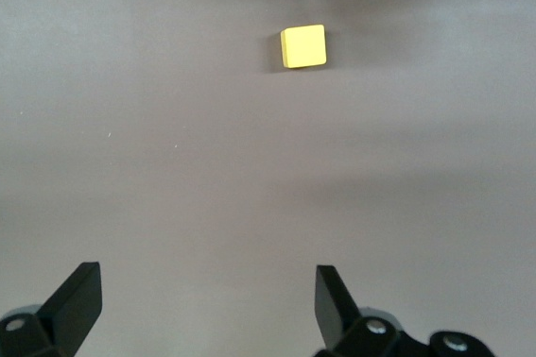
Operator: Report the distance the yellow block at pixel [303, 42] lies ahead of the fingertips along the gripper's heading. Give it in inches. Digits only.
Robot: 12.5
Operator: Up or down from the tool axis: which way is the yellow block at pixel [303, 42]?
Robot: up
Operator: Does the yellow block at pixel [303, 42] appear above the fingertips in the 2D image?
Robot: yes
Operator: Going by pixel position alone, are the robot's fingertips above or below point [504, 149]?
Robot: below
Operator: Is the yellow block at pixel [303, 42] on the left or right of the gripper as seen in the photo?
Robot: right
